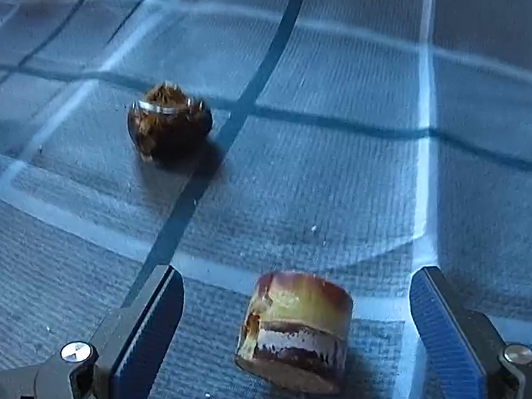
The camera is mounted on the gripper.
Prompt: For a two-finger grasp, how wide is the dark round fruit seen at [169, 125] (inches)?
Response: ~1.6 in.

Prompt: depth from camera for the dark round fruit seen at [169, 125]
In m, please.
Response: ~0.182 m.

